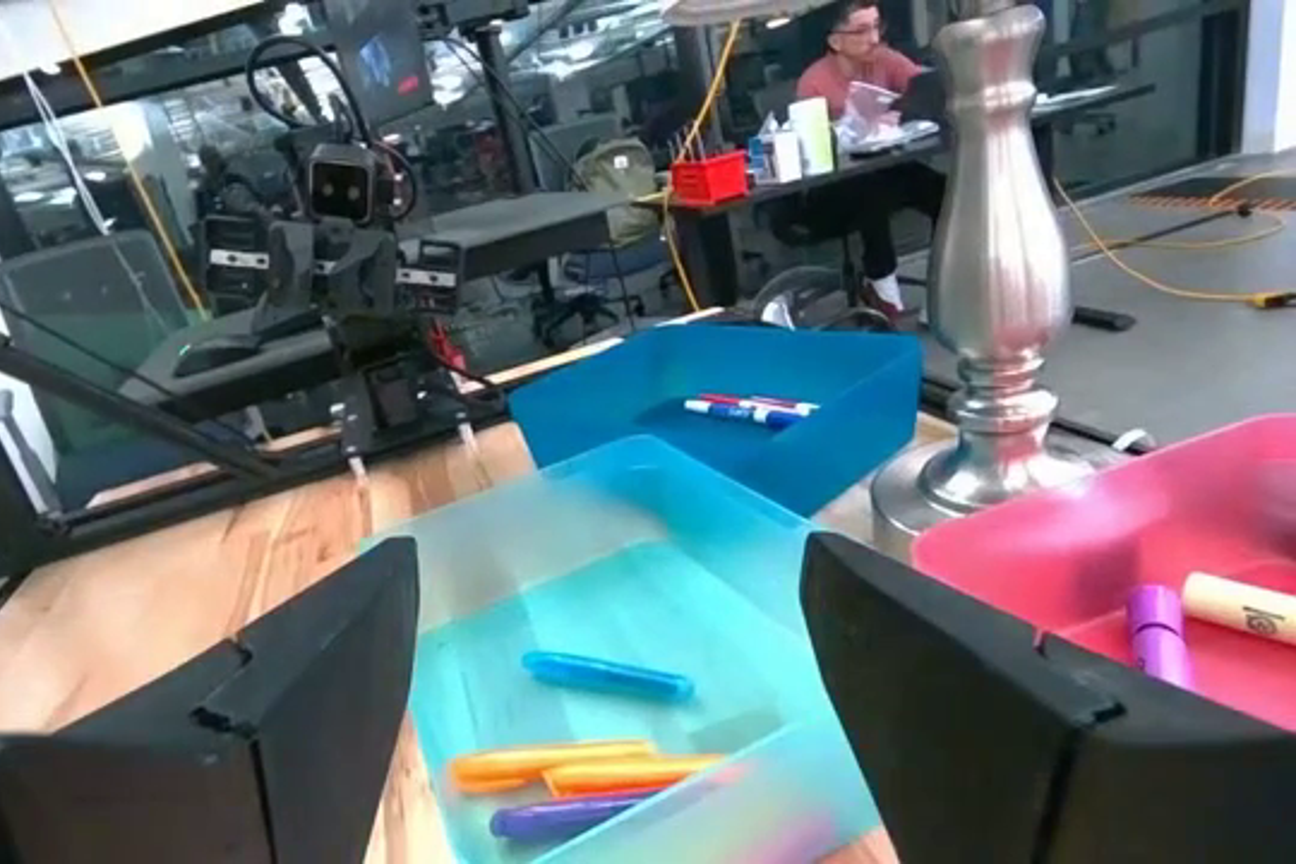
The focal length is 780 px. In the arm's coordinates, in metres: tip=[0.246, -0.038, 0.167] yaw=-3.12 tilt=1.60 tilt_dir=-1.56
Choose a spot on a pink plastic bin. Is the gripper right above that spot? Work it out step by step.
Pink plastic bin: at (1191, 507)
Where the gripper would land: below the picture
Gap right in the picture: about 0.231 m
Gap up in the picture: about 0.198 m
Picture right, in the arm's axes = (cos(yaw), sin(yaw)) = (cos(-3.12), sin(-3.12)) = (-1.000, -0.022)
Picture up, in the arm's axes = (-sin(yaw), cos(yaw)) = (0.022, -1.000)
Move = gap right * picture right + gap up * picture up = 0.231 * (-1.000, -0.022) + 0.198 * (0.022, -1.000) = (-0.227, -0.203) m
Goal = tip + move = (0.246, -0.038) + (-0.227, -0.203) = (0.019, -0.241) m
Distance to move = sqrt((-0.227)^2 + (-0.203)^2) = 0.305 m
Lined up (within 0.02 m)? 0.305 >= 0.02, so no
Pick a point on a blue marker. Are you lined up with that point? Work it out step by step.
Blue marker: at (567, 670)
Where the gripper would land: below the picture
Gap right in the picture: about -0.045 m
Gap up in the picture: about 0.224 m
Picture right, in the arm's axes = (cos(yaw), sin(yaw)) = (cos(-3.12), sin(-3.12)) = (-1.000, -0.022)
Picture up, in the arm's axes = (-sin(yaw), cos(yaw)) = (0.022, -1.000)
Move = gap right * picture right + gap up * picture up = -0.045 * (-1.000, -0.022) + 0.224 * (0.022, -1.000) = (0.050, -0.223) m
Goal = tip + move = (0.246, -0.038) + (0.050, -0.223) = (0.296, -0.261) m
Distance to move = sqrt(0.050^2 + (-0.223)^2) = 0.229 m
Lined up (within 0.02 m)? 0.229 >= 0.02, so no
